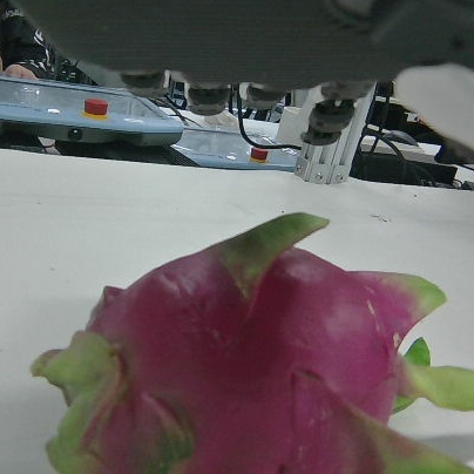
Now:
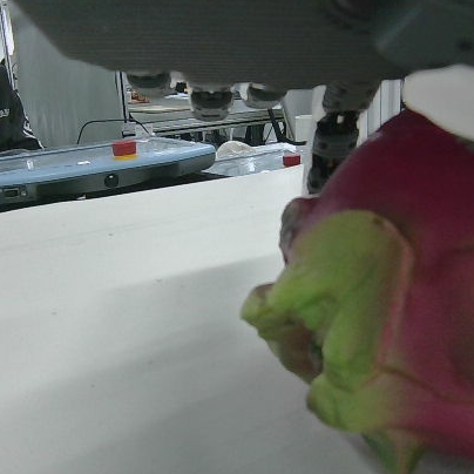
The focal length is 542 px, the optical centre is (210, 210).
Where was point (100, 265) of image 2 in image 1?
[13, 236]
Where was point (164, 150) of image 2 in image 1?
[135, 118]
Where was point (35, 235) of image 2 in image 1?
out of view
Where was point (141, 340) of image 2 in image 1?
[7, 326]
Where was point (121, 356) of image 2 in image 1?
out of view
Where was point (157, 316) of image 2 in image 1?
[33, 305]
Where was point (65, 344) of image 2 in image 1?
out of view
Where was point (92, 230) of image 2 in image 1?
[26, 193]
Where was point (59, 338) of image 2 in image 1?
out of view
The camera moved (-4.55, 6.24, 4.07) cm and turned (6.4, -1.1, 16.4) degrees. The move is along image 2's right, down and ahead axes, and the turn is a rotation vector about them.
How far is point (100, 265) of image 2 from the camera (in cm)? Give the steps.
Match in image 1: (13, 236)
Lens distortion: small
Without the rotation = (13, 236) rotated by (-6.4, 1.1, -16.4) degrees = (45, 350)
Shift in y = 350 − 265 = 85 px
Pixels from centre = 350 − 210 = 140 px
Depth = (focal length × move down − pixels from centre × move ahead) ÷ shift = (542 × 6.24 − 140 × 4.07) ÷ 85 = (3382.08 − 569.8) ÷ 85 = 2812.28 ÷ 85 = 33.1 cm
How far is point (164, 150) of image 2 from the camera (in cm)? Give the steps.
Match in image 1: (135, 118)
Lens distortion: small
Without the rotation = (135, 118) rotated by (-6.4, 1.1, -16.4) degrees = (132, 202)
Shift in y = 202 − 150 = 52 px
Pixels from centre = 202 − 210 = -8 px
Depth = (focal length × move down − pixels from centre × move ahead) ÷ shift = (542 × 6.24 − (-8) × 4.07) ÷ 52 = (3382.08 − (-32.56)) ÷ 52 = 3414.64 ÷ 52 = 65.7 cm
